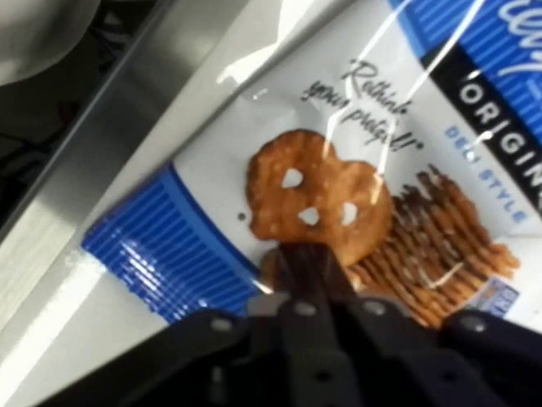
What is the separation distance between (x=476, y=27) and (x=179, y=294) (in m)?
0.11

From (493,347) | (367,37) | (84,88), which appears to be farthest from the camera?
(84,88)

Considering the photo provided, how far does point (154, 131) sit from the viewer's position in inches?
6.86

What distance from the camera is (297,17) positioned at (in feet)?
0.57

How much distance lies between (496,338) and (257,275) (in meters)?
0.07

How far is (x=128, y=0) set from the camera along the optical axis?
32.8 cm

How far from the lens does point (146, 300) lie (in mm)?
180

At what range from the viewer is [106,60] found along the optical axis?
1.153 feet

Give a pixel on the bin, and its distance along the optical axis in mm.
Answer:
(68,194), 172 mm

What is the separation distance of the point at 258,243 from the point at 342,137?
38 mm

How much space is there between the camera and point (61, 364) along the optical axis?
0.625 ft

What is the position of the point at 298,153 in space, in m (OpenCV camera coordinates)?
(0.007, -0.014, 0.168)

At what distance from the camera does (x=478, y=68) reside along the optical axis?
16.5cm

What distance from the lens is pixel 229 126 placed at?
0.17 meters

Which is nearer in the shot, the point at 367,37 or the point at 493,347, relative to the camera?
the point at 493,347

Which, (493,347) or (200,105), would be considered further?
(200,105)

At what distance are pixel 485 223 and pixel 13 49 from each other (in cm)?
24.0

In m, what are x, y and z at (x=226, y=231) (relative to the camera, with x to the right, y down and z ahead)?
(-0.013, 0.008, 0.173)
